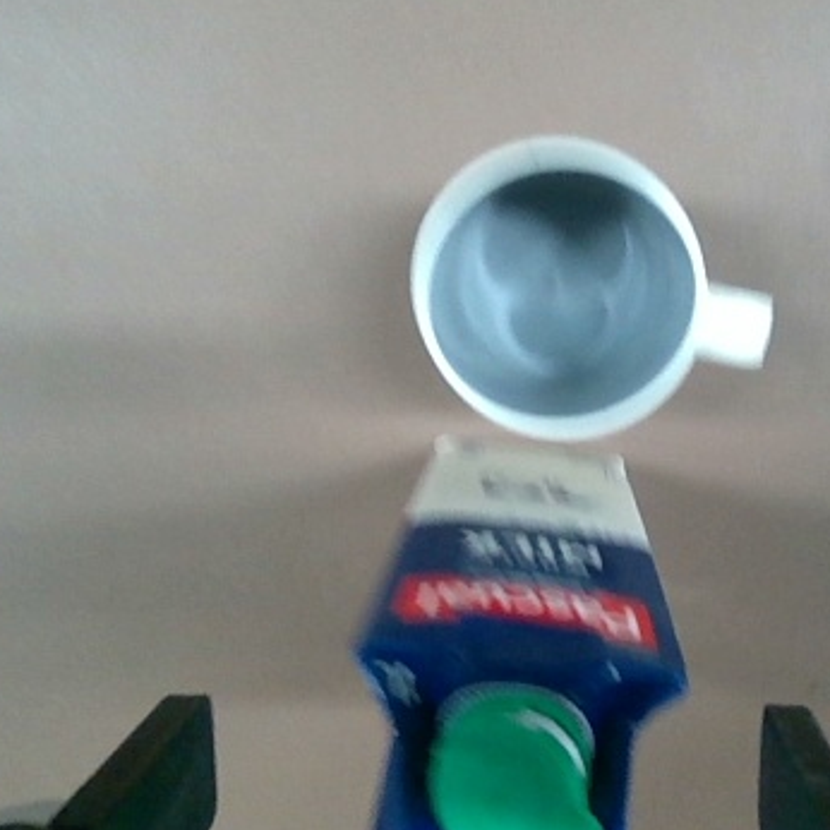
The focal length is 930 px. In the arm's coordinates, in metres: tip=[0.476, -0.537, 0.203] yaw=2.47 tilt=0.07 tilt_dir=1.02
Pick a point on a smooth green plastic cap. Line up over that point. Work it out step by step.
Smooth green plastic cap: at (509, 766)
Where the gripper would land: (494, 703)
Offset right in the image: about 0.003 m
Offset up in the image: about -0.010 m
Image right, in the arm's axes = (cos(yaw), sin(yaw)) = (cos(2.47), sin(2.47)) = (-0.783, 0.622)
Image up, in the arm's axes = (-sin(yaw), cos(yaw)) = (-0.622, -0.783)
Move = offset right * image right + offset up * image up = 0.003 * (-0.783, 0.622) + (-0.010) * (-0.622, -0.783) = (0.004, 0.010) m
Goal = tip + move = (0.476, -0.537) + (0.004, 0.010) = (0.480, -0.527) m
Length of the move = sqrt(0.004^2 + 0.010^2) = 0.011 m
Lined up already (within 0.02 m)? 0.011 < 0.02, so yes
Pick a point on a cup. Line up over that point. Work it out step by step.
Cup: at (569, 308)
Where the gripper would land: (494, 703)
Offset right in the image: about 0.022 m
Offset up in the image: about 0.069 m
Image right, in the arm's axes = (cos(yaw), sin(yaw)) = (cos(2.47), sin(2.47)) = (-0.783, 0.622)
Image up, in the arm's axes = (-sin(yaw), cos(yaw)) = (-0.622, -0.783)
Move = offset right * image right + offset up * image up = 0.022 * (-0.783, 0.622) + 0.069 * (-0.622, -0.783) = (-0.060, -0.040) m
Goal = tip + move = (0.476, -0.537) + (-0.060, -0.040) = (0.416, -0.577) m
Length of the move = sqrt((-0.060)^2 + (-0.040)^2) = 0.072 m
Lined up already (within 0.02 m)? 0.072 >= 0.02, so no
